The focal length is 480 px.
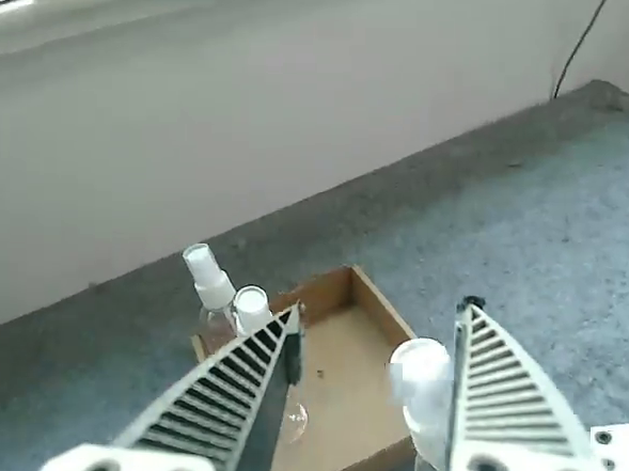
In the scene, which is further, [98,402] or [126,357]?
[126,357]

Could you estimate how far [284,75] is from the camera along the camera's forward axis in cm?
49.5

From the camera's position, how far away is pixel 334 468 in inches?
13.13

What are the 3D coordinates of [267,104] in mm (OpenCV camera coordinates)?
(-49, -136, 504)

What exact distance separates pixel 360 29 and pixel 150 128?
23.8 centimetres

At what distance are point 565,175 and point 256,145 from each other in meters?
0.351

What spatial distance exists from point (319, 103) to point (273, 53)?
0.257ft

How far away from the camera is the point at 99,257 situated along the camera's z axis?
501 mm

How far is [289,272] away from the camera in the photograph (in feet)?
1.606

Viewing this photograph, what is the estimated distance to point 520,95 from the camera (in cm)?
67.6

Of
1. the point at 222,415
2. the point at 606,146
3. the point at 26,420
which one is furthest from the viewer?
the point at 606,146

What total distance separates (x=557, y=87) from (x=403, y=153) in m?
0.270

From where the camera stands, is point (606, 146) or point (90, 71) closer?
point (90, 71)

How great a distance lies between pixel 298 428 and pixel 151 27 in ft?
1.143

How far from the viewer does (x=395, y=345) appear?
0.390m

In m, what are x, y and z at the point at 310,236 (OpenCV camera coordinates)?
(-0.005, 0.001, 0.530)

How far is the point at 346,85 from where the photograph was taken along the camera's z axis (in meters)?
0.536

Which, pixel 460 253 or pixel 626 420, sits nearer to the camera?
pixel 626 420

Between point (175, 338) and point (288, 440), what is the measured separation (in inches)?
5.97

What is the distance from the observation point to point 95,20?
375 mm

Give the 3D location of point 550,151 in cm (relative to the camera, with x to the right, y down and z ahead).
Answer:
(28.9, -10.3, 59.4)

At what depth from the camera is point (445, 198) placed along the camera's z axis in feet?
1.806

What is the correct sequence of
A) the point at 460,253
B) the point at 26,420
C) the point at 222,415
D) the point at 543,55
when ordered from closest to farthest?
the point at 222,415 → the point at 26,420 → the point at 460,253 → the point at 543,55
